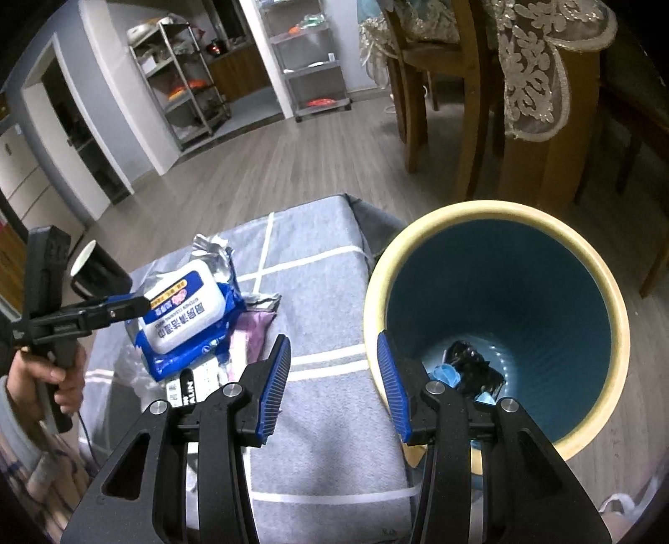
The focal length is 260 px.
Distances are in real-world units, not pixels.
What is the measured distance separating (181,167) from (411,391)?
6.756 feet

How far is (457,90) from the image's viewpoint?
123.9 cm

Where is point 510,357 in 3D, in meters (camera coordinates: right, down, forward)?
(0.294, 0.136, 0.344)

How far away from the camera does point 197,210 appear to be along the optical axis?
38.63 inches

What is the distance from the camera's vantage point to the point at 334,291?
261mm

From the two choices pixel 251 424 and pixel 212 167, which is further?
pixel 212 167

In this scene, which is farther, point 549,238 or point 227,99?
point 227,99

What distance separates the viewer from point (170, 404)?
0.065 metres

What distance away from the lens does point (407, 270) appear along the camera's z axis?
0.789ft

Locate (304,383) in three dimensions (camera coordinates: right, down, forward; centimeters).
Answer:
(-2.7, 9.4, 21.1)

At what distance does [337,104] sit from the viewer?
4.217 ft

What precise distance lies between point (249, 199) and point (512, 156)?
0.853m

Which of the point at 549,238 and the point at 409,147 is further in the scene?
the point at 409,147

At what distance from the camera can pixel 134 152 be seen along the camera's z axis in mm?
1440

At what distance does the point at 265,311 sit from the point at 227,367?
2.84 inches

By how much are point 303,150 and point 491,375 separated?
108.3 centimetres

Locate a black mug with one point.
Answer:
[92, 272]

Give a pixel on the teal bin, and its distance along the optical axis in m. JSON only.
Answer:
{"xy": [502, 293], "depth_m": 0.302}

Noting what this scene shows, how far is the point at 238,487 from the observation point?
0.143 ft
